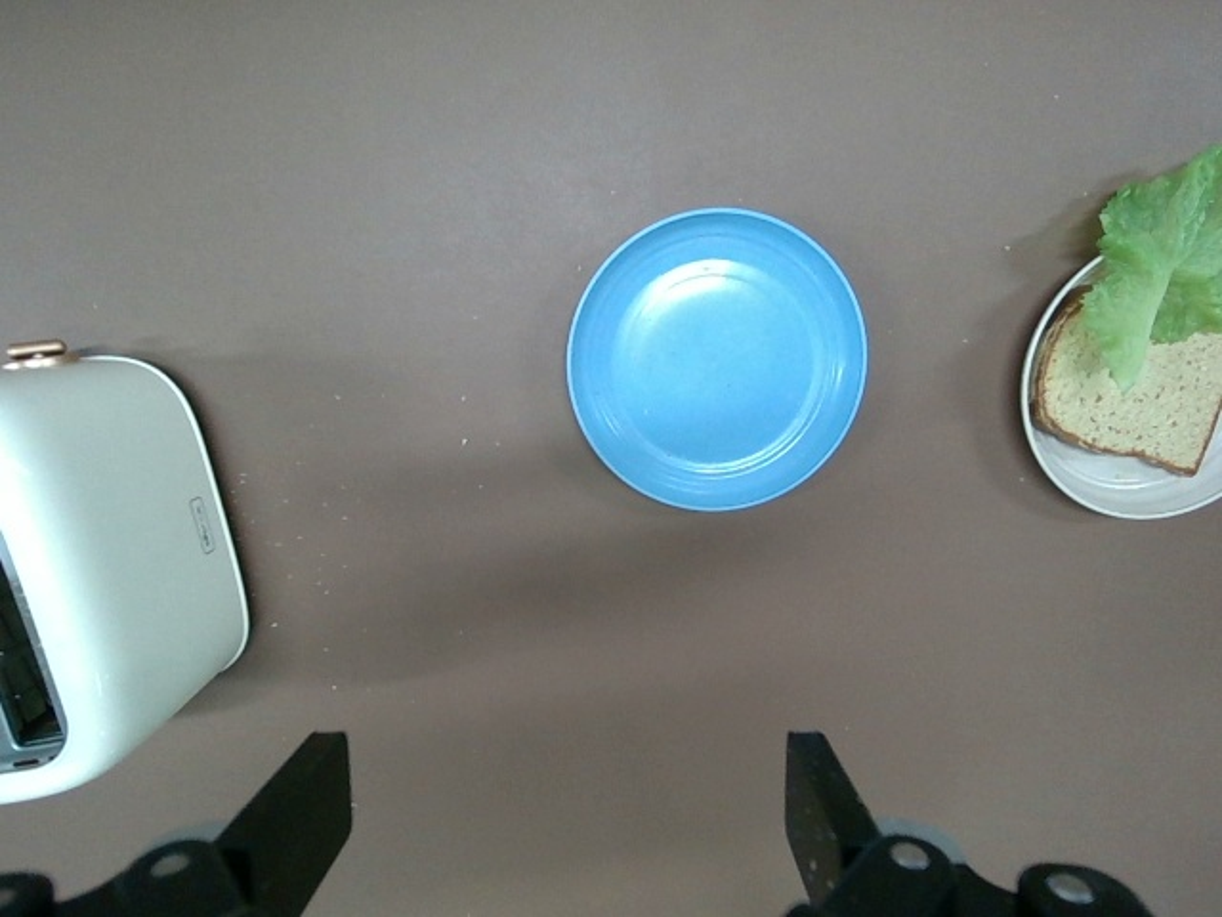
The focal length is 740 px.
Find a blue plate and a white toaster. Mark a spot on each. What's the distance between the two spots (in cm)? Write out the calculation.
Blue plate: at (718, 333), depth: about 49.9 cm
White toaster: at (125, 616), depth: about 39.5 cm
Difference across the image: about 37.5 cm
Depth difference = 49.9 - 39.5 = 10.4 cm
Straight-line distance = sqrt(difference across the image^2 + depth difference^2) = sqrt(37.5^2 + 10.4^2) = 38.9 cm
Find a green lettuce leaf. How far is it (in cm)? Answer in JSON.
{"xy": [1159, 247], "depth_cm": 46.7}
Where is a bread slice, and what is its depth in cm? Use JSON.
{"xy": [1159, 421], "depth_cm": 50.8}
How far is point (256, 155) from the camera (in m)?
0.473
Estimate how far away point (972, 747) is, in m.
0.579
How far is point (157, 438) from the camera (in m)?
0.451
